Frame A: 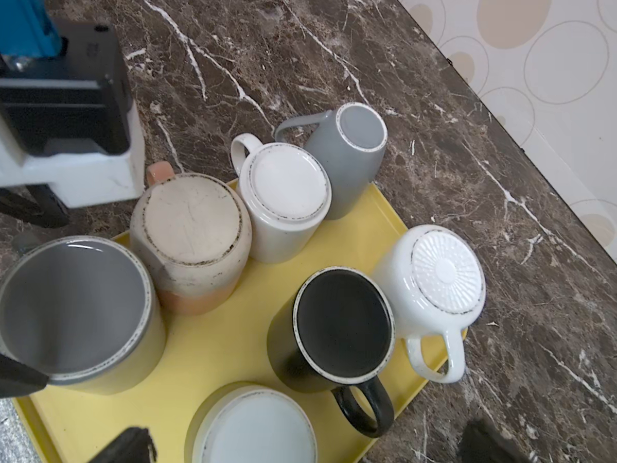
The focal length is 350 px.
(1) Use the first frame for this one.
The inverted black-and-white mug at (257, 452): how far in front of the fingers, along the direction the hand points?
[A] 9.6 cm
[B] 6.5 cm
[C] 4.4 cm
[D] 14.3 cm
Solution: B
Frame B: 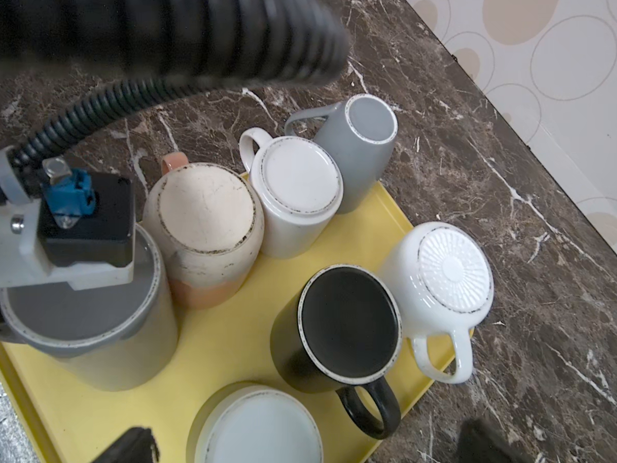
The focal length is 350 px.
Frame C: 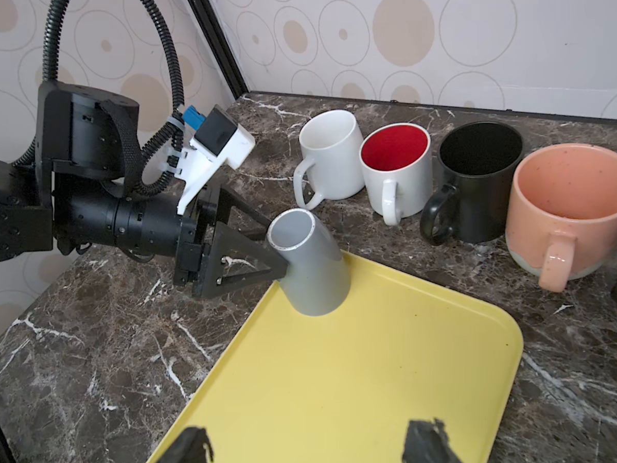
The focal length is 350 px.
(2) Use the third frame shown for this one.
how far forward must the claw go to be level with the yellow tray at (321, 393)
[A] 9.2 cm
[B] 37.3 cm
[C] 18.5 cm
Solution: C
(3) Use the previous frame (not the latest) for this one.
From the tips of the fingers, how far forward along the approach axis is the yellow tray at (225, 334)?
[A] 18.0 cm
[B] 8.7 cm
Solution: A
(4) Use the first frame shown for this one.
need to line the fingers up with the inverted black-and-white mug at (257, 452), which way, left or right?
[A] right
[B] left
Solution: B
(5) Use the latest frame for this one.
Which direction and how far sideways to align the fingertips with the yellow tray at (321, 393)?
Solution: 1.8 cm right.
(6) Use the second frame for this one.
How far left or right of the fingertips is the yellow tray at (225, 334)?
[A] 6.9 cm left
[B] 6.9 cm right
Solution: A
